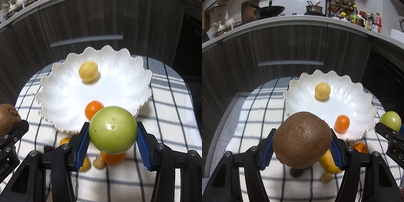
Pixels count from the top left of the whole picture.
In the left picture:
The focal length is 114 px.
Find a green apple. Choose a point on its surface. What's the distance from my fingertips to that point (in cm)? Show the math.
Where the fingertips would meet: at (113, 126), depth: about 12.9 cm
Green apple: at (113, 130), depth: about 8.8 cm
Ahead = object depth - fingertip depth = 8.8 - 12.9 = -4.1 cm
Right of the fingertips: about -0.1 cm
Down from the fingertips: about -0.8 cm
Total distance = sqrt(ahead^2 + right^2 + down^2) = sqrt((-4.1)^2 + (-0.1)^2 + (-0.8)^2) = 4.2 cm
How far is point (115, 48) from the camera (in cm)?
78.7
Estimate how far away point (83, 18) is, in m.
0.61
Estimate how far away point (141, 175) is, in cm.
17.0
